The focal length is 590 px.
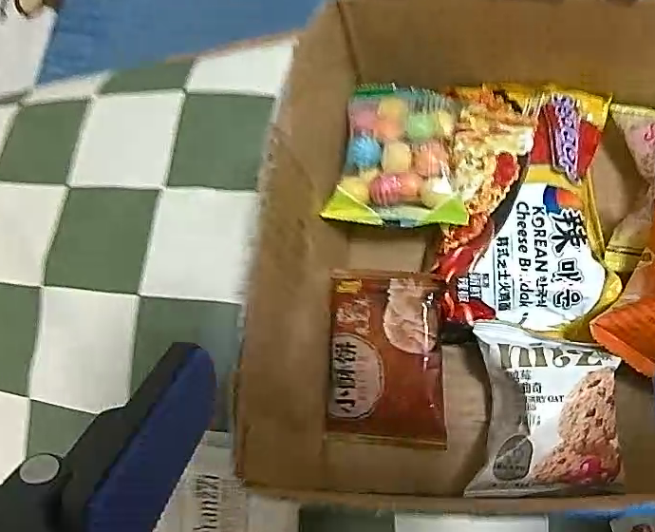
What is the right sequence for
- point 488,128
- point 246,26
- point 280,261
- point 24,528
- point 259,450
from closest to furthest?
1. point 24,528
2. point 259,450
3. point 280,261
4. point 488,128
5. point 246,26

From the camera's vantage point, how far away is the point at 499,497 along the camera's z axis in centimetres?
25.0

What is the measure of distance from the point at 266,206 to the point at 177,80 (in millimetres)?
204

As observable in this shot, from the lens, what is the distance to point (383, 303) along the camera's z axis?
0.957ft

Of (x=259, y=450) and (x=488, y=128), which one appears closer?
(x=259, y=450)

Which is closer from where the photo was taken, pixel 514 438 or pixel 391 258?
pixel 514 438

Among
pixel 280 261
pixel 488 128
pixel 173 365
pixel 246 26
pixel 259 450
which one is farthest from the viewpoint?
pixel 246 26

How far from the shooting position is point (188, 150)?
375mm

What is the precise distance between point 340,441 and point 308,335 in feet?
0.20

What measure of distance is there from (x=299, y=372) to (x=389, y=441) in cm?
6.2

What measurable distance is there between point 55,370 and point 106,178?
0.431 feet

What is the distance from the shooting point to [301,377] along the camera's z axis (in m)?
0.27

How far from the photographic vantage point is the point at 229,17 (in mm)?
887

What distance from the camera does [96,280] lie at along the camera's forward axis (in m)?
0.35

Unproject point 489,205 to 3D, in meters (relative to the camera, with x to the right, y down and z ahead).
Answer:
(0.083, -0.030, 0.292)

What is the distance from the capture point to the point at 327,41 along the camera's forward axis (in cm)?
29.8

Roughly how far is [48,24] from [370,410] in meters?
0.97

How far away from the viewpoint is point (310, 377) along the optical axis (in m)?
0.28

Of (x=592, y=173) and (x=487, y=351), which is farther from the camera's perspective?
(x=592, y=173)

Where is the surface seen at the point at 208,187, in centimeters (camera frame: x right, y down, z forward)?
(-7.6, -4.8, 36.3)

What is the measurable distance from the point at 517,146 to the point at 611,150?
0.08 meters

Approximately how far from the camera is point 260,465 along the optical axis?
0.21 m

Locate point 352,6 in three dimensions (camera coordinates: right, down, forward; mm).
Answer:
(10, -138, 291)
